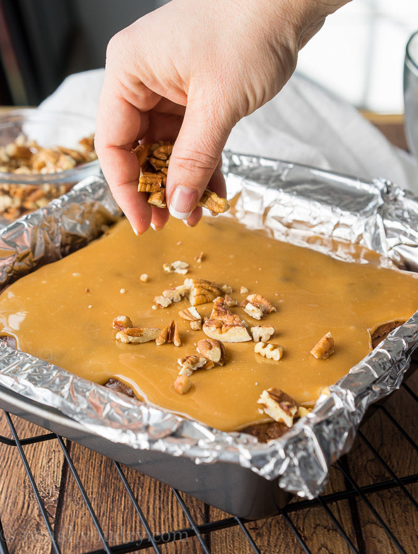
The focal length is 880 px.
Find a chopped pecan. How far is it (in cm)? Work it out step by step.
Location: (225, 324)
Edge pixels: (212, 311), (243, 341)
Span in the image = sqrt((243 - 212)**2 + (341 - 311)**2) = 43 px
Physical span ~ 2.1 cm
Depth = focal length * physical span / span in the image = 880 * 2.1 / 43 = 43.0 cm
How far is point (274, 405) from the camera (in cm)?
37.8
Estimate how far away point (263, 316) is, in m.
0.44
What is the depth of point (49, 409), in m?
0.40
